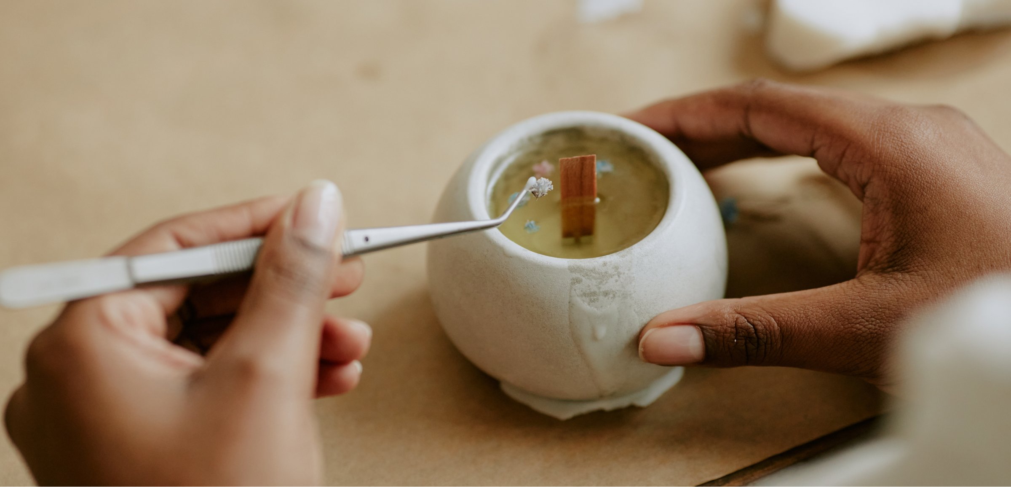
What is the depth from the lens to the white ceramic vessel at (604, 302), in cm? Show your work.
Opposite edges: (576, 110), (576, 416)
Physical size parallel to the image plane ≈ 8.8 cm
Apparent size = 416 - 110 = 306 px
Focal length ≈ 1470 px
Distance = focal length * physical size / apparent size = 1470 * 8.8 / 306 = 42.3 cm
